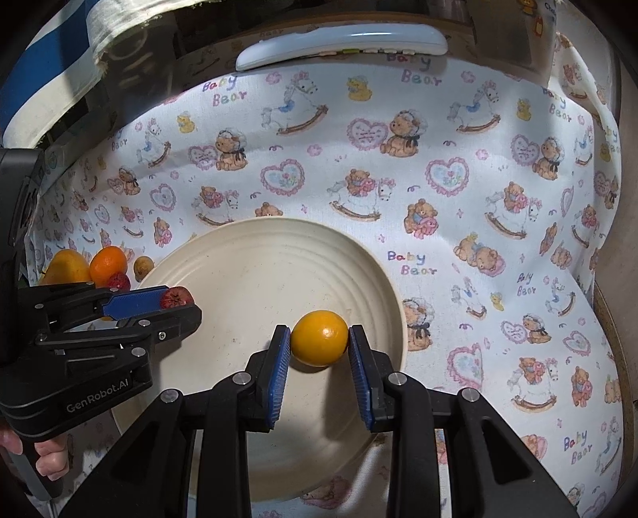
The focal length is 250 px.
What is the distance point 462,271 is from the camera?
0.18m

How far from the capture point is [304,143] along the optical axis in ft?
0.53

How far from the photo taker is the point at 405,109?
131mm

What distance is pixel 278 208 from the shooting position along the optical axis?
205mm

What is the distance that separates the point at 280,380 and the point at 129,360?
2.53 inches

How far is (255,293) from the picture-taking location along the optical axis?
0.541 ft

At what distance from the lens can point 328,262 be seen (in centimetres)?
16.8

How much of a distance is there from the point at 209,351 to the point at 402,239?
0.17m

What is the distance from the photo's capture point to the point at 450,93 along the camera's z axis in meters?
0.12

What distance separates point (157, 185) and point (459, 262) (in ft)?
0.94

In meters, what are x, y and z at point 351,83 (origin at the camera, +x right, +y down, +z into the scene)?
(0.020, -0.118, 0.122)

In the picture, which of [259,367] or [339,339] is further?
[339,339]

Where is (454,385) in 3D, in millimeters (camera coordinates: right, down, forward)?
(74, 64, 109)

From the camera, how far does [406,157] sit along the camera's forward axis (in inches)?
6.27

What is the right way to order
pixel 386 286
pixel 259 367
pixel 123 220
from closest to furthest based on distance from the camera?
pixel 259 367 → pixel 386 286 → pixel 123 220

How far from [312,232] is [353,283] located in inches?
2.01

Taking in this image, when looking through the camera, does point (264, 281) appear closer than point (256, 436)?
No

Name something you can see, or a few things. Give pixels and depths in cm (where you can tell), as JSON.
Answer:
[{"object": "white remote", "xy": [339, 46]}, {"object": "small yellow-orange fruit", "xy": [319, 338], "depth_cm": 10.8}, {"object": "plate", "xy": [255, 247], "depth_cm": 19.0}]
